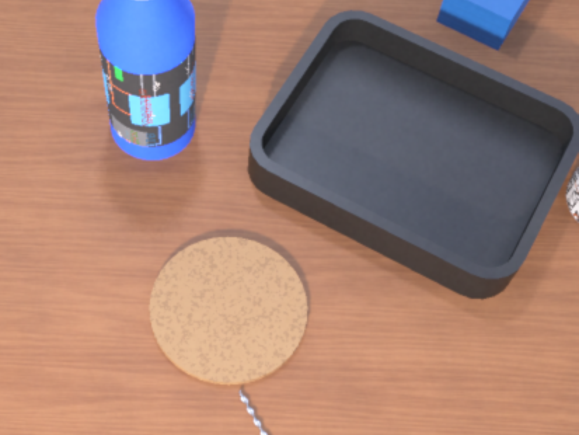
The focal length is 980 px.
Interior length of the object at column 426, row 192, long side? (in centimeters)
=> 16 cm
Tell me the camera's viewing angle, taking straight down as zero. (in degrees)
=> 29°
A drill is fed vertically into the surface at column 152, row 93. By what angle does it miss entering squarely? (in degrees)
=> 90°
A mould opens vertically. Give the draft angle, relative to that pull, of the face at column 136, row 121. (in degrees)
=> 0°
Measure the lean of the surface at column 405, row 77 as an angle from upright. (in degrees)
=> 90°
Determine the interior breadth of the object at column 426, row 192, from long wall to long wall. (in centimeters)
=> 12 cm
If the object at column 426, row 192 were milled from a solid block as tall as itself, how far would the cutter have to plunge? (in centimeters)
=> 2 cm
